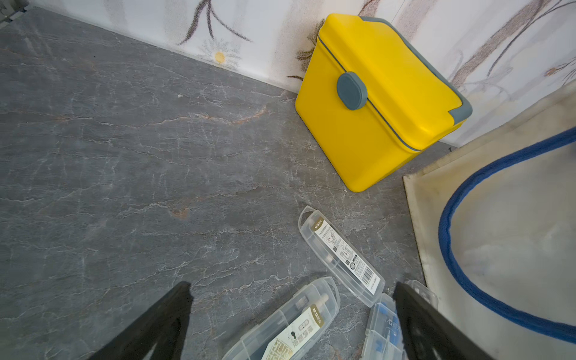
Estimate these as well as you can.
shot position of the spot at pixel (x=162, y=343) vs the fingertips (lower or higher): lower
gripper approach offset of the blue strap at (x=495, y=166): 5.7 in
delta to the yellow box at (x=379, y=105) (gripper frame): right 4.0 in, then up 2.0 in, then forward 7.4 in
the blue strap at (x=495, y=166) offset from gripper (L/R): right 9.0 in
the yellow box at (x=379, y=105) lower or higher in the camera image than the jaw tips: higher
